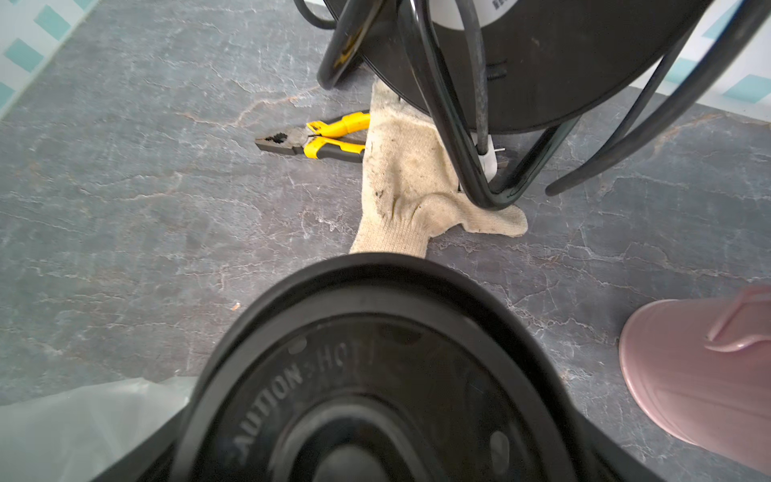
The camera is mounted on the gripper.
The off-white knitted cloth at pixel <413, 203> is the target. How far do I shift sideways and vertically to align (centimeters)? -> 3 centimeters to the right and 0 centimeters up
